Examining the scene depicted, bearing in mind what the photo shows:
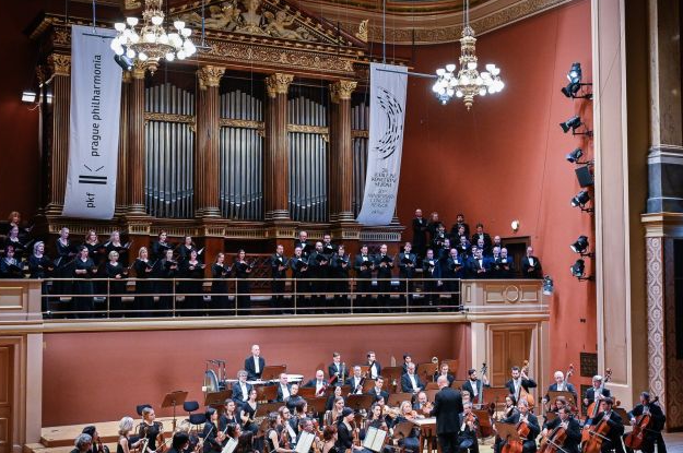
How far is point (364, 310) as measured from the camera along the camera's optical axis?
16899mm

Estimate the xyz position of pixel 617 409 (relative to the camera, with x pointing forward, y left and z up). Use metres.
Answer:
(12.42, -3.92, -2.60)

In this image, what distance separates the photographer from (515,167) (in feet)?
61.6

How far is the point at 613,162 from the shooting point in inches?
631

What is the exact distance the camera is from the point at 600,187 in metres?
16.3

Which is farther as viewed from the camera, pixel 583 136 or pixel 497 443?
pixel 583 136

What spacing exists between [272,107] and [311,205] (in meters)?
2.21

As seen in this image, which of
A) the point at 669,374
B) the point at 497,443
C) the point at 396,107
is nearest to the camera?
the point at 497,443

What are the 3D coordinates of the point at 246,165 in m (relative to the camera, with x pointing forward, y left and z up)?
(18.15, 1.95, 1.26)

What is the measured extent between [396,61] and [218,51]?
4.10 metres

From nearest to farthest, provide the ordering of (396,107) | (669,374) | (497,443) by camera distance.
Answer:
(497,443), (669,374), (396,107)

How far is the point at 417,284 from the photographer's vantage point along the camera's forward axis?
17.7 metres

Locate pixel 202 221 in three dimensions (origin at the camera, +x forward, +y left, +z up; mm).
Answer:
(17392, 2733, 107)

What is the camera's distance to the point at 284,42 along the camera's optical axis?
59.2 ft

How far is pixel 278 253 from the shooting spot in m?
16.1

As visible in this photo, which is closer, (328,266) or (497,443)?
(497,443)

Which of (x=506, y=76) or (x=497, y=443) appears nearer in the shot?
(x=497, y=443)

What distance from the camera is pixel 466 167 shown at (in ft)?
66.2

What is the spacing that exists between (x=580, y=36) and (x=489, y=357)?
21.4 feet

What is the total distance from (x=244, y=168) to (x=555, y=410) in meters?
8.66

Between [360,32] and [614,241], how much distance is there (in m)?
7.27

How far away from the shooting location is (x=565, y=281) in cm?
1724

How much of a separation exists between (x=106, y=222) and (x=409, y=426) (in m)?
7.61
